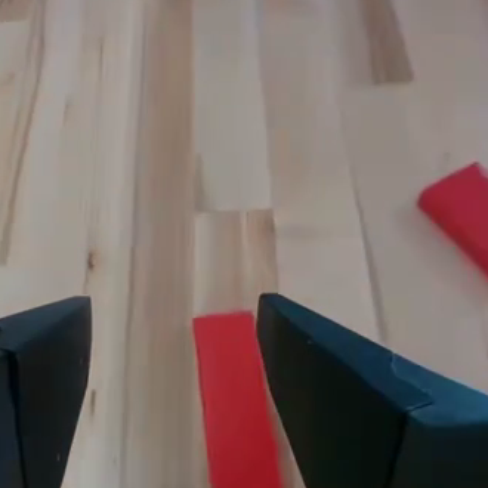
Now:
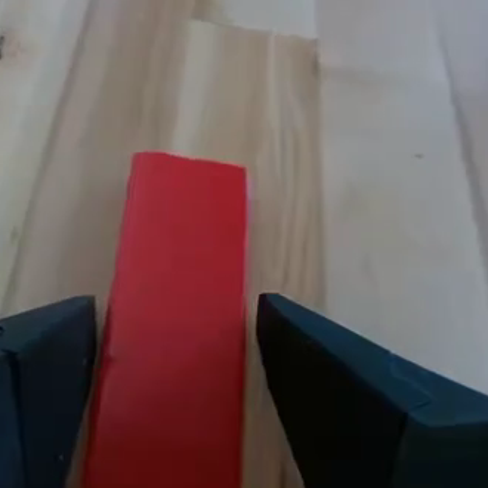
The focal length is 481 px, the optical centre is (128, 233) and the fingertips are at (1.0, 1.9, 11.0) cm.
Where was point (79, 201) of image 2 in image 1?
[150, 353]
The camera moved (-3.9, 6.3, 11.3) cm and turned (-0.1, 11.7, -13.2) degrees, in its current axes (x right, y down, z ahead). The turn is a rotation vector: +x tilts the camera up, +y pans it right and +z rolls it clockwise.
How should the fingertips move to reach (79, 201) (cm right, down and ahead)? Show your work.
In image 1: (150, 353)
Lens distortion: small
Without the rotation = (150, 353) rotated by (0.1, -11.7, 13.2) degrees = (23, 345)
Disparity in y = 345 - 201 = 144 px
Pixels from centre = 345 - 233 = 112 px
Depth = (focal length * move down - pixels from centre * move ahead) / disparity = (481 * 6.3 - 112 * 11.3) / 144 = (3030.3 - 1265.6) / 144 = 1764.7 / 144 = 12.3 cm
Right of the camera = (x - centre x) * depth / focal length = (79 - 128) * 12.3 / 481 = -1.3 cm
Down from the camera = (y - centre y) * depth / focal length = (201 - 233) * 12.3 / 481 = -0.8 cm
From the fingertips = (right, down, depth) - fingertips = (-1.3, -0.8, 12.3) - (1.0, 1.9, 11.0) = (-2.3, -2.7, 1.3) cm
Is that point where the fingertips would close? no
